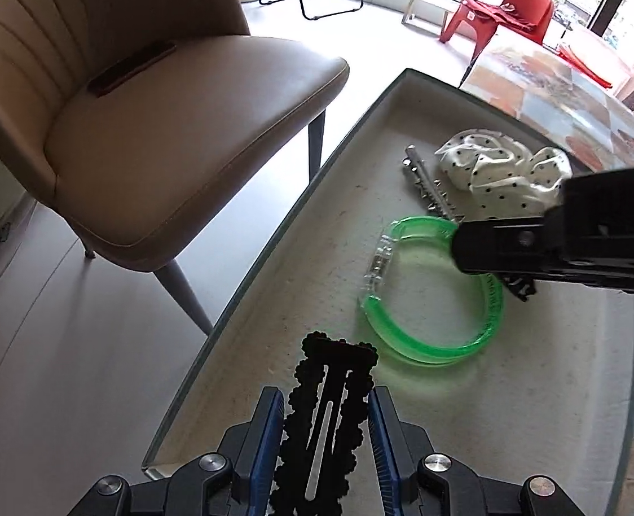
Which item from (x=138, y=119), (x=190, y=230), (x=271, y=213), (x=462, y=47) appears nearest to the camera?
(x=190, y=230)

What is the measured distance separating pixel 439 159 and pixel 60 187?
1.494 ft

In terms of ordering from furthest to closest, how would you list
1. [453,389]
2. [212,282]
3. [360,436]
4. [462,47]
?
1. [462,47]
2. [212,282]
3. [453,389]
4. [360,436]

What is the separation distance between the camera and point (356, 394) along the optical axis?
0.12 metres

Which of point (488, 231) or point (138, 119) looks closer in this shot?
point (488, 231)

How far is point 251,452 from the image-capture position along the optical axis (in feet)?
0.25

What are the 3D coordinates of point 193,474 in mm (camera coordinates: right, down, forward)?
(-29, 49, 65)

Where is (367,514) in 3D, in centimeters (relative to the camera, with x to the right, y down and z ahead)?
(2.2, 11.1, 12.1)

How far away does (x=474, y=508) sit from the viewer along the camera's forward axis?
0.172 feet

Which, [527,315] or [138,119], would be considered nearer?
[527,315]

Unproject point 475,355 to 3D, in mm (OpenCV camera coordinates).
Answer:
(81, 48, 159)

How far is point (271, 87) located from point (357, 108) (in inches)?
30.40

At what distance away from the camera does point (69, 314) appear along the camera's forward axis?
2.361 ft

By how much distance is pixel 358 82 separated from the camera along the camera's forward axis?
1242 mm

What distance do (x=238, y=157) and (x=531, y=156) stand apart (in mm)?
314

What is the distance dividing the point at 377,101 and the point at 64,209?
0.40m

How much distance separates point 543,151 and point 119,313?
849 millimetres

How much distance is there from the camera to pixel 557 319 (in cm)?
17.3

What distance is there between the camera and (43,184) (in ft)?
1.18

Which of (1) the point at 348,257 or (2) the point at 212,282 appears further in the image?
(2) the point at 212,282

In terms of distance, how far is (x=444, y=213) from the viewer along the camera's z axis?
0.634 ft

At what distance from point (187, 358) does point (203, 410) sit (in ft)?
2.06

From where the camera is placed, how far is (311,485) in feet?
0.36
